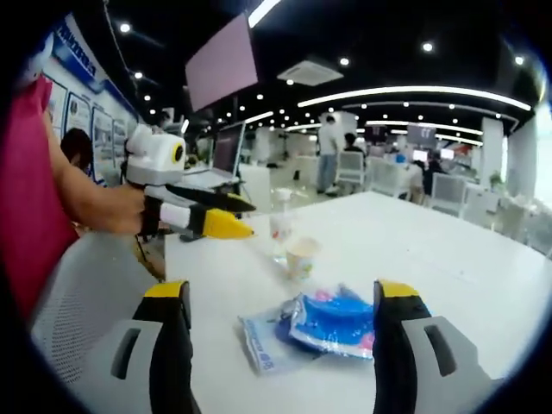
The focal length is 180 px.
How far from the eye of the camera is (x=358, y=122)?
197.03 inches

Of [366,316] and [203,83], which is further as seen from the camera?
[203,83]

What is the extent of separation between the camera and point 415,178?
2.00 meters

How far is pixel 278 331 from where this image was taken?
235 mm

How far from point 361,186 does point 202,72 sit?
2.69m

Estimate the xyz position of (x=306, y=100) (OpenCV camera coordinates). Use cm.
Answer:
(79.1, -304.4, 475.1)

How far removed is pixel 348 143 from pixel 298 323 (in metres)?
3.16

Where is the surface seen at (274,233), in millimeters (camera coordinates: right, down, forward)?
(-11, 66, 408)

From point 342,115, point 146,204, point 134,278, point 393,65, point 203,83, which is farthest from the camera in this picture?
point 342,115

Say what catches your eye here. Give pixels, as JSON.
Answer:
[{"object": "table", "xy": [448, 250]}]

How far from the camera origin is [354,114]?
15.975ft

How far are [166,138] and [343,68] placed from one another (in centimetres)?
379.8

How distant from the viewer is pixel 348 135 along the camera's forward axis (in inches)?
112.03

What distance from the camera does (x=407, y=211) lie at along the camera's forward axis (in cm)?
75.5

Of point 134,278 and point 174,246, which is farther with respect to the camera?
point 174,246

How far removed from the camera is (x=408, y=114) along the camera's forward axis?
155.00 inches

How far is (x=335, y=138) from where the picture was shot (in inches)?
133.46

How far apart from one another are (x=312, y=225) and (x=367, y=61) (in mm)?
3411
